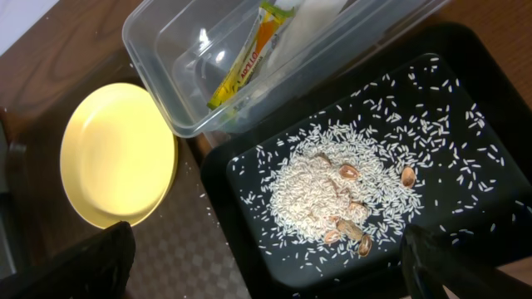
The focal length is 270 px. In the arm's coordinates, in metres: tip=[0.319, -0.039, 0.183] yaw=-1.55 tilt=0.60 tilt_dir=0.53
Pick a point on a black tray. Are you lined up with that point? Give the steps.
Black tray: at (504, 110)
Going straight down, the gripper lands at: (322, 200)
Gap right in the image: about 0.152 m
Gap up in the image: about 0.080 m
Image right, in the arm's axes = (cos(yaw), sin(yaw)) = (cos(-1.55), sin(-1.55)) = (0.021, -1.000)
Image up, in the arm's axes = (-sin(yaw), cos(yaw)) = (1.000, 0.021)
Move = gap right * image right + gap up * image up = 0.152 * (0.021, -1.000) + 0.080 * (1.000, 0.021) = (0.083, -0.150) m
New position = tip + move = (0.319, -0.039) + (0.083, -0.150) = (0.402, -0.189) m
Length of the move = sqrt(0.083^2 + (-0.150)^2) = 0.171 m
Lined up (within 0.02 m)? 0.171 >= 0.02, so no
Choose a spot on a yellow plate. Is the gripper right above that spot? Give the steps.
Yellow plate: at (119, 145)
Going straight down, the gripper lands at: (322, 200)
Gap right in the image: about -0.265 m
Gap up in the image: about 0.061 m
Image right, in the arm's axes = (cos(yaw), sin(yaw)) = (cos(-1.55), sin(-1.55)) = (0.021, -1.000)
Image up, in the arm's axes = (-sin(yaw), cos(yaw)) = (1.000, 0.021)
Move = gap right * image right + gap up * image up = -0.265 * (0.021, -1.000) + 0.061 * (1.000, 0.021) = (0.055, 0.266) m
New position = tip + move = (0.319, -0.039) + (0.055, 0.266) = (0.374, 0.227) m
Length of the move = sqrt(0.055^2 + 0.266^2) = 0.272 m
Lined up (within 0.02 m)? 0.272 >= 0.02, so no
